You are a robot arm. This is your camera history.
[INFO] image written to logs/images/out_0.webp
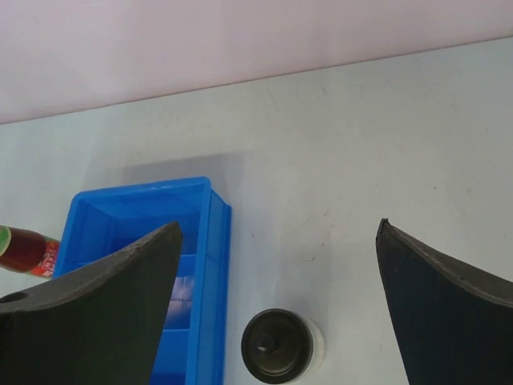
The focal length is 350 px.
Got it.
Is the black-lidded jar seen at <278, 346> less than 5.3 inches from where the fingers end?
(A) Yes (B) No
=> (B)
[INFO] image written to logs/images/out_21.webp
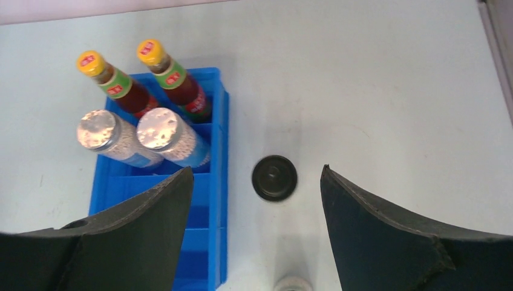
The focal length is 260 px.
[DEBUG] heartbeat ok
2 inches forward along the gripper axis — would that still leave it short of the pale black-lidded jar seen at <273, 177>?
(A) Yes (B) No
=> (A)
